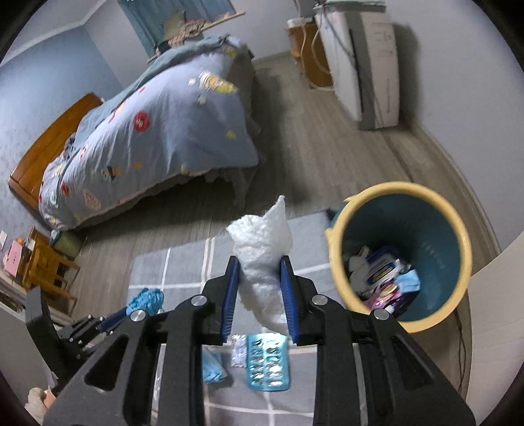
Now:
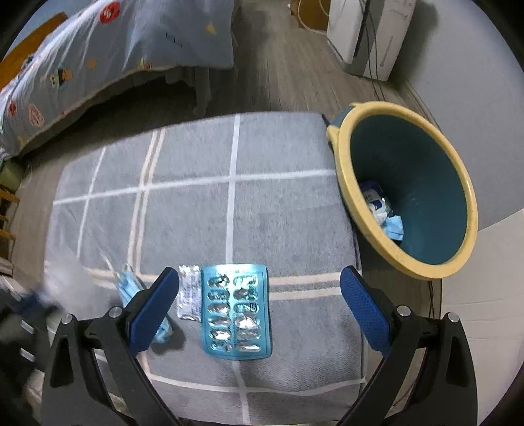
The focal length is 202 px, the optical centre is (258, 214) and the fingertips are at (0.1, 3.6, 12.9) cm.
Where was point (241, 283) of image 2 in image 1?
[270, 344]
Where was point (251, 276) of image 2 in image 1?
[277, 339]
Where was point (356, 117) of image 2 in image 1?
[348, 213]
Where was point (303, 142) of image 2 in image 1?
[310, 243]
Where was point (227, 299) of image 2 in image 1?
[262, 354]
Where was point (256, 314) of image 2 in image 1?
[280, 362]
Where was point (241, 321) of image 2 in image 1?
[270, 367]
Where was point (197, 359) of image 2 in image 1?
[242, 391]
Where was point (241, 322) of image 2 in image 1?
[271, 367]
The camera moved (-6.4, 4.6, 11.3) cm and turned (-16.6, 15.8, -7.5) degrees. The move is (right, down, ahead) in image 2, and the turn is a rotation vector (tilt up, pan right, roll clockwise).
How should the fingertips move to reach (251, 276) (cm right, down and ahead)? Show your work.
Match in image 1: (277, 339)
Lens distortion: noticeable, but triangulation still works here
Without the rotation = (277, 339) rotated by (16.6, -15.8, 7.5) degrees = (210, 268)
Disparity in x = 210 - 251 = -41 px
Pixels from centre = 210 - 258 = -48 px
Depth = (focal length * move right - pixels from centre * move ahead) / disparity = (202 * (-6.4) - (-48) * 11.3) / (-41) = (-1292.8 - (-542.4)) / (-41) = -750.4 / (-41) = 18.3 cm
Right of the camera = (x - centre x) * depth / focal length = (251 - 258) * 18.3 / 202 = -0.6 cm
Down from the camera = (y - centre y) * depth / focal length = (276 - 214) * 18.3 / 202 = 5.6 cm
Offset = (right, down, depth) - fingertips = (-0.6, 5.6, 18.3) - (0.1, 3.6, 12.9) = (-0.7, 2.0, 5.4) cm
Between the fingers? no
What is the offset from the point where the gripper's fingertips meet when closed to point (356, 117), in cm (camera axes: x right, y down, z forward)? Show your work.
Match in image 1: (348, 213)
Lens distortion: too large to triangulate
Estimated depth: about 21.5 cm
Right of the camera: about 12.5 cm
Down from the camera: about -12.4 cm
Offset = (right, down, depth) - fingertips = (12.5, -12.4, 21.5) - (0.1, 3.6, 12.9) = (12.4, -16.0, 8.6) cm
Between the fingers? no
